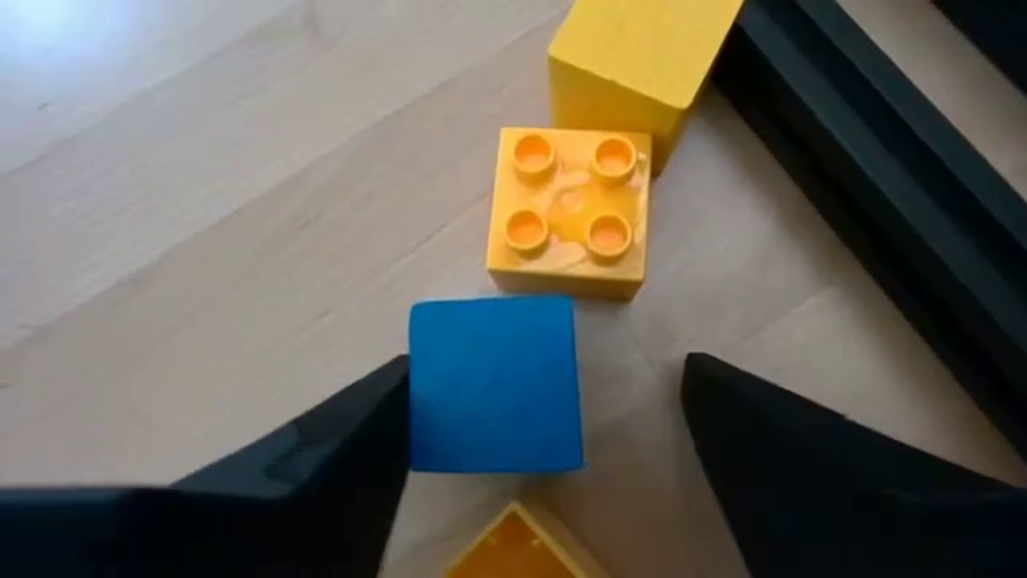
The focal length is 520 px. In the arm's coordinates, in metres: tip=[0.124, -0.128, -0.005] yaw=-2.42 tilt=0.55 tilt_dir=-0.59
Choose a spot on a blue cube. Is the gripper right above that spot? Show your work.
Blue cube: pixel (493, 386)
Spot straight below the gripper: (565, 378)
Gap right in the picture ≈ -0.012 m
Gap up in the picture ≈ -0.001 m
Picture right, in the arm's axes = (cos(yaw), sin(yaw)) = (cos(-2.42), sin(-2.42)) = (-0.751, -0.661)
Picture up, in the arm's axes = (-sin(yaw), cos(yaw)) = (0.661, -0.751)
Move = gap right × picture right + gap up × picture up = -0.012 × (-0.751, -0.661) + (-0.001) × (0.661, -0.751) = (0.008, 0.009) m
Goal = tip + move = (0.124, -0.128) + (0.008, 0.009) = (0.132, -0.119) m
Length of the move = √(0.008² + 0.009²) = 0.012 m
Lined up (within 0.02 m)? 0.012 < 0.02, so yes
